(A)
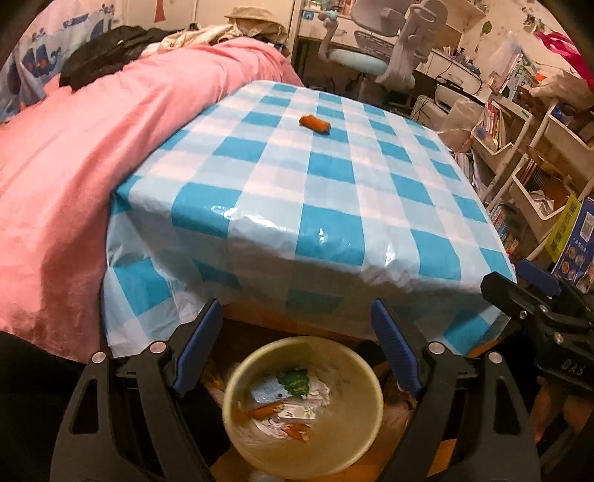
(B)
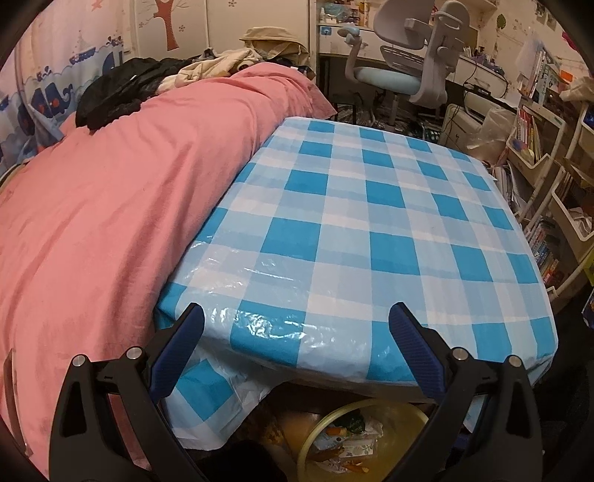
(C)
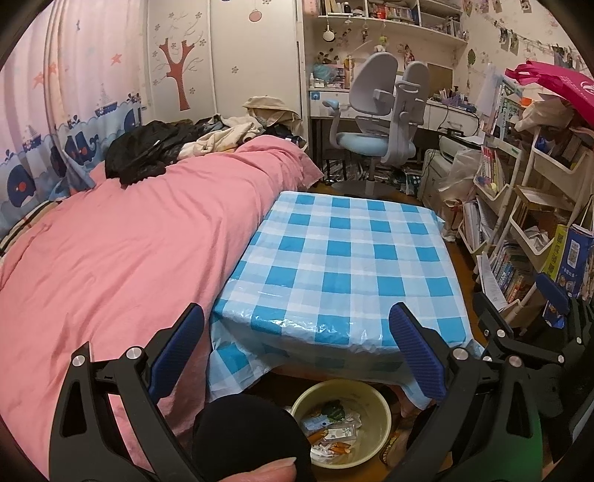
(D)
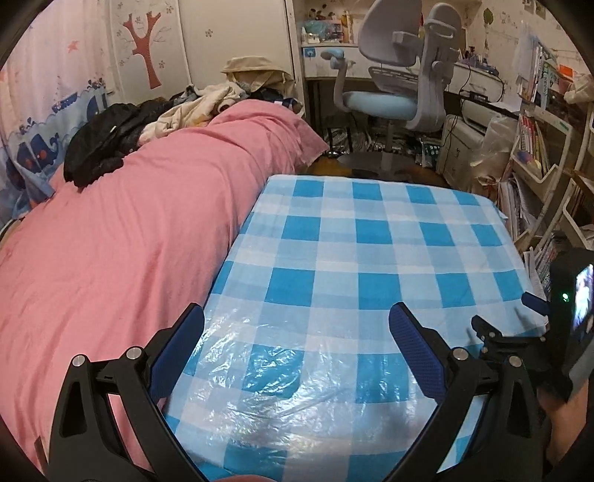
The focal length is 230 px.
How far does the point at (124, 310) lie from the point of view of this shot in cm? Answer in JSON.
{"result_cm": 19.9}
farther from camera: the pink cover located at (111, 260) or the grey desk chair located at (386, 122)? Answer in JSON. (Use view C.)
{"result": "grey desk chair"}
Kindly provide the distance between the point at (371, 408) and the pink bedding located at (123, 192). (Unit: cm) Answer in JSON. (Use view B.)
{"result_cm": 55.4}
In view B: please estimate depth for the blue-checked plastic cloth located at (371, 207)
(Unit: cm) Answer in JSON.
{"result_cm": 28.3}
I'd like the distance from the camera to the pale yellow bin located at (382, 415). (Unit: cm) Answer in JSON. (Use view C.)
{"result_cm": 36.9}
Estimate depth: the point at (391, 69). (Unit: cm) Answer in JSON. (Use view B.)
{"result_cm": 61.5}
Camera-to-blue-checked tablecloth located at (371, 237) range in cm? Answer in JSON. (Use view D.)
{"result_cm": 33.4}
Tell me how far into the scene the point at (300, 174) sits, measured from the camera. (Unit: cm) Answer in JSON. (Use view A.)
{"result_cm": 24.0}
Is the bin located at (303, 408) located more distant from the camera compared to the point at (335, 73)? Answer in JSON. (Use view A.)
{"result": false}
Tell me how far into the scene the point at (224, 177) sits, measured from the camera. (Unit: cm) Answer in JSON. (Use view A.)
{"result_cm": 21.4}
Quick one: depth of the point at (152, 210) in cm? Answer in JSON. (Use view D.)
{"result_cm": 34.6}
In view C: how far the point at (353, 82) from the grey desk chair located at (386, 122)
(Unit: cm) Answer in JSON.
{"result_cm": 23.3}
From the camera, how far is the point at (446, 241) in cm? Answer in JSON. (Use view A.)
{"result_cm": 21.1}
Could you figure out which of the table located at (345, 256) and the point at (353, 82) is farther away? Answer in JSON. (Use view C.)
{"result": "point at (353, 82)"}
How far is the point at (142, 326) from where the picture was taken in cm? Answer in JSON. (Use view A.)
{"result_cm": 17.1}
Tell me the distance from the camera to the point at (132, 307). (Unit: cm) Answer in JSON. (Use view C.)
{"result_cm": 32.8}
